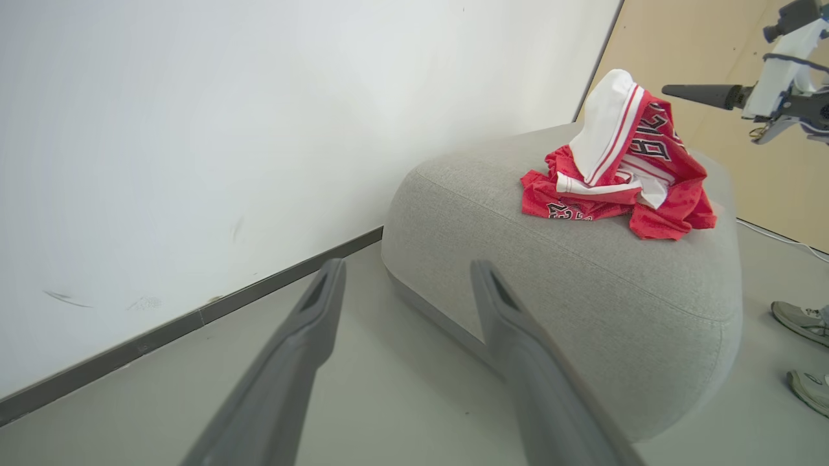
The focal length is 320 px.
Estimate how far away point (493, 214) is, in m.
0.478
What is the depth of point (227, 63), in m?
0.446
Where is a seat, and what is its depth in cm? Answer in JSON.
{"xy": [583, 292], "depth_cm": 40.2}
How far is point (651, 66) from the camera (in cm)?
144.0
